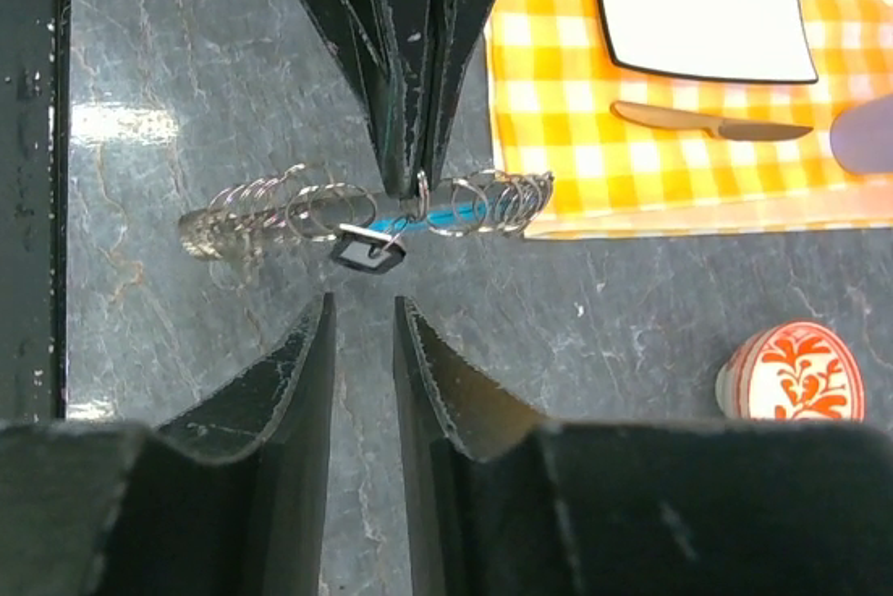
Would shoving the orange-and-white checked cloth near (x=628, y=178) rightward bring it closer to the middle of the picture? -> no
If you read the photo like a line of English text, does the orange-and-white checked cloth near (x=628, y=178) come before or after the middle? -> after
